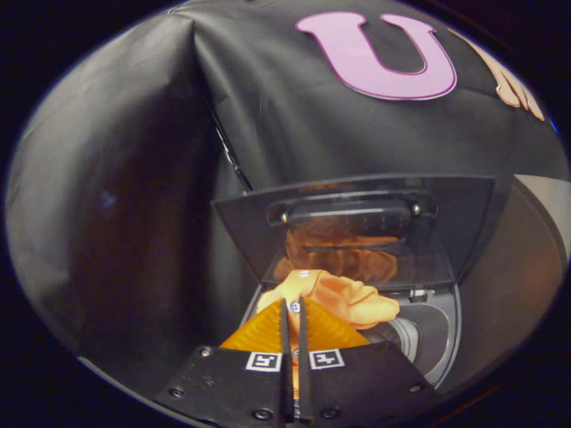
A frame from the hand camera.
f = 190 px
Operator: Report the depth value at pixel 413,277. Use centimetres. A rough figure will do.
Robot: ~23 centimetres
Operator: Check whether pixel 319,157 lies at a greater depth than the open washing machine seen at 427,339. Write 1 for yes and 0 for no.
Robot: 1
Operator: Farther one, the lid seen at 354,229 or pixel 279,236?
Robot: Pixel 279,236
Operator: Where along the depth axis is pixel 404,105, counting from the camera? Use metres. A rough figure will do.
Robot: ~0.26 metres
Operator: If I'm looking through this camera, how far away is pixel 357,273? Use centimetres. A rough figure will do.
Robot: ~25 centimetres
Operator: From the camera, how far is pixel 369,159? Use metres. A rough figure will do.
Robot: ~0.37 metres
